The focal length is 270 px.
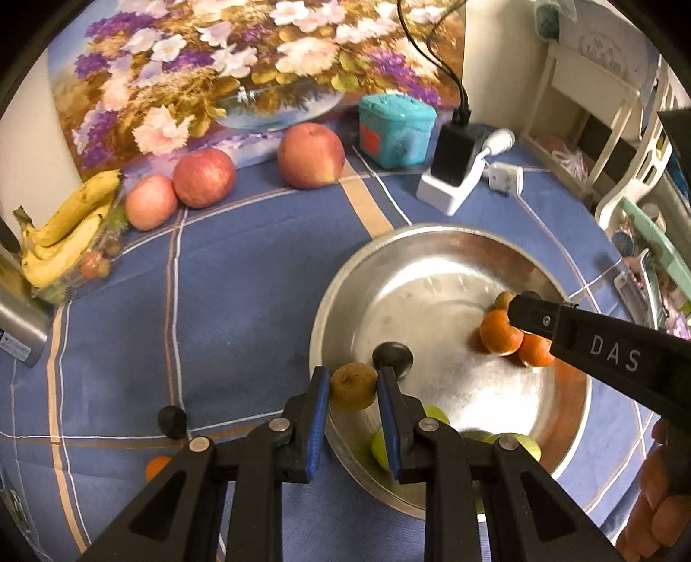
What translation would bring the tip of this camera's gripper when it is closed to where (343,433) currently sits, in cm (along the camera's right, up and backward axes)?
(-0.3, -3.9, -0.9)

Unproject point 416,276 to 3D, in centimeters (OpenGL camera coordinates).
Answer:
(5.8, 2.3, -22.0)

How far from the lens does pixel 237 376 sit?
17.9 centimetres

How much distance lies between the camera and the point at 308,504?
0.14m

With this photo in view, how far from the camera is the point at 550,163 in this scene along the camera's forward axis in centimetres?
37.1

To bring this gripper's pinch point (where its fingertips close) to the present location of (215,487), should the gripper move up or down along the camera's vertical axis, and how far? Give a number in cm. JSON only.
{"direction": "down", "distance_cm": 1.7}

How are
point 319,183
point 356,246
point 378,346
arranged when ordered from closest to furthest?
point 378,346, point 356,246, point 319,183

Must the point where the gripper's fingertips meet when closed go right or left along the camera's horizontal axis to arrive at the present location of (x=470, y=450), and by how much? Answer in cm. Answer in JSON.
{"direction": "right", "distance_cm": 3.8}

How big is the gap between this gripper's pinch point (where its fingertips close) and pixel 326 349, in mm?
37

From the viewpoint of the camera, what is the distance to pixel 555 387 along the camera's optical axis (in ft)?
0.56

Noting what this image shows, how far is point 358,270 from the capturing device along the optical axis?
0.630ft

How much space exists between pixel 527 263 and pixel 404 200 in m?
0.14

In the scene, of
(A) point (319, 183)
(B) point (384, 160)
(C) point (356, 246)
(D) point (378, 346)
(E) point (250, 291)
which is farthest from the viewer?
(B) point (384, 160)

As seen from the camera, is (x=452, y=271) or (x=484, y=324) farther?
(x=452, y=271)

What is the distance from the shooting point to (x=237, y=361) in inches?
7.27

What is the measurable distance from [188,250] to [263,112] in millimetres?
194

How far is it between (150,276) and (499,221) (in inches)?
15.50

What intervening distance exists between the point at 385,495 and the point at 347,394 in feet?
0.23

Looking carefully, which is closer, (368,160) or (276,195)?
(276,195)

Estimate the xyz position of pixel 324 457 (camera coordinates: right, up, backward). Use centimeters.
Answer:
(-1.7, -10.2, -15.5)

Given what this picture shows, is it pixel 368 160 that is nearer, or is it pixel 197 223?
pixel 197 223

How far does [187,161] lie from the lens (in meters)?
0.23

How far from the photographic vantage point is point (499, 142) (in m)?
0.33

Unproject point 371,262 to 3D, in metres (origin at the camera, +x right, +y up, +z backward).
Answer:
(0.017, 0.031, -0.198)

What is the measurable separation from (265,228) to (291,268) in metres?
0.06

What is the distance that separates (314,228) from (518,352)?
213mm

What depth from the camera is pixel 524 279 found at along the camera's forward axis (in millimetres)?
207
